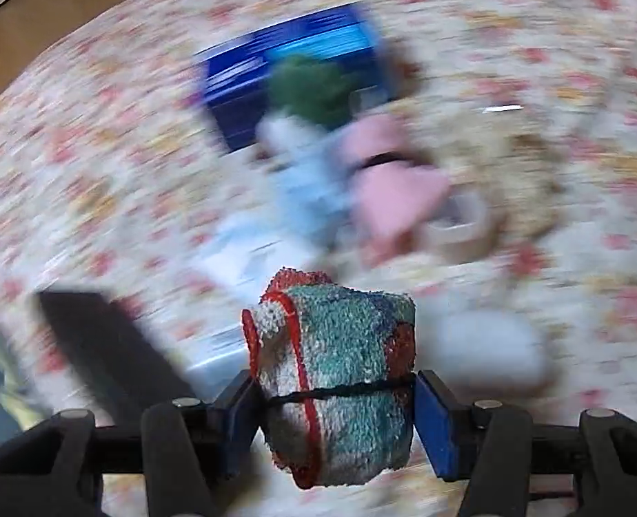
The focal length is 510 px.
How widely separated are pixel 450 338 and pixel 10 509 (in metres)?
0.22

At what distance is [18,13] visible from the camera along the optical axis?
1.93 m

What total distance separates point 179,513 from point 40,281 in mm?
399

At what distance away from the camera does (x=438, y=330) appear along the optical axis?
0.25m

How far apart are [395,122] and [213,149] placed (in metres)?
0.17

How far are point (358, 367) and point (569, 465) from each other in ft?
0.19

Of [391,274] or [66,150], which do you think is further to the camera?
[66,150]

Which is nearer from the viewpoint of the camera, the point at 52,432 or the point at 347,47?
the point at 52,432

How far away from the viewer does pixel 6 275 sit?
41.9cm

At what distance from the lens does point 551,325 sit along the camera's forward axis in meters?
0.27

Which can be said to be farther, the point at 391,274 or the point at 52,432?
the point at 391,274

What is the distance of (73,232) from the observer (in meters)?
0.41

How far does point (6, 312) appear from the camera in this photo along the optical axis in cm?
40.9

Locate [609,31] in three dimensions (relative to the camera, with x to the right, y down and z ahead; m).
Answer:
(0.295, -0.233, 0.428)

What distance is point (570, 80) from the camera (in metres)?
0.38

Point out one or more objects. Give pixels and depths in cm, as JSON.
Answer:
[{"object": "rolled cloth", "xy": [338, 374], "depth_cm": 12.2}]

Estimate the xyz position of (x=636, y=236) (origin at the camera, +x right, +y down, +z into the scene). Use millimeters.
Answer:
(202, -14, 284)

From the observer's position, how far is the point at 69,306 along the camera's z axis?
30.0cm
